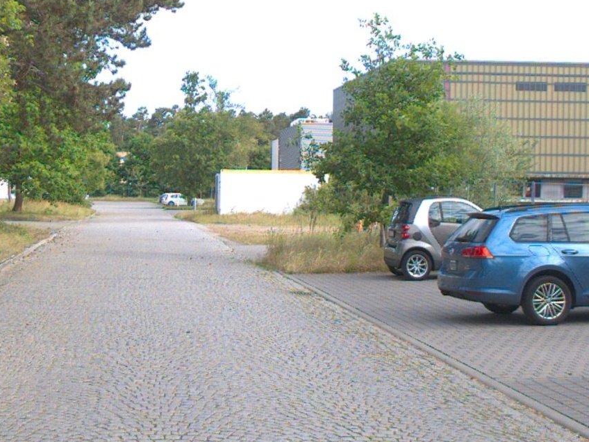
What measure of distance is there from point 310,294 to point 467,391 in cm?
979

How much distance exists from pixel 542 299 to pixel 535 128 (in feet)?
220

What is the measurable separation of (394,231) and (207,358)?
12699 mm

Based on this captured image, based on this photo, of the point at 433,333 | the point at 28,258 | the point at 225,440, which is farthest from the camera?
the point at 28,258

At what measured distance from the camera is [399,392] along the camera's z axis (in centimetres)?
932

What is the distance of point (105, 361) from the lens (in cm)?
1009

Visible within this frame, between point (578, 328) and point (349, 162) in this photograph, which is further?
point (349, 162)

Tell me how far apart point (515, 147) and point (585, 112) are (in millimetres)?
15757

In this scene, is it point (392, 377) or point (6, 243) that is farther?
point (6, 243)

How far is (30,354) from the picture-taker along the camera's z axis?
10.7 metres

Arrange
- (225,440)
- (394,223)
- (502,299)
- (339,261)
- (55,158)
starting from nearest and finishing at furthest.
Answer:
(225,440) → (502,299) → (394,223) → (339,261) → (55,158)

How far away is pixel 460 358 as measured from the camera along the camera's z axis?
11.9m

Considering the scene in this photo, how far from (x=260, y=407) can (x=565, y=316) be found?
797cm

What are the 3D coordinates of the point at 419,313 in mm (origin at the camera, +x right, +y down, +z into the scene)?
(1749, 1241, 16139)

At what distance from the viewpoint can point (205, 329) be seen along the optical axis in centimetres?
1276

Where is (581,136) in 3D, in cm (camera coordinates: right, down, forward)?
(1983, -565, 8066)

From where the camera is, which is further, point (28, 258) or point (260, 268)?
point (28, 258)

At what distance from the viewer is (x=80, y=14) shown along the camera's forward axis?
1068 inches

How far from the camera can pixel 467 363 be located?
11544 millimetres

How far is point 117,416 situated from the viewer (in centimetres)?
770

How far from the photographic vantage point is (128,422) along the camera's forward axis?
7479 mm

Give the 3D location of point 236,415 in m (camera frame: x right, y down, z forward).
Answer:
(-0.41, 1.29, 7.84)

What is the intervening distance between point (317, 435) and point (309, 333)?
18.8ft
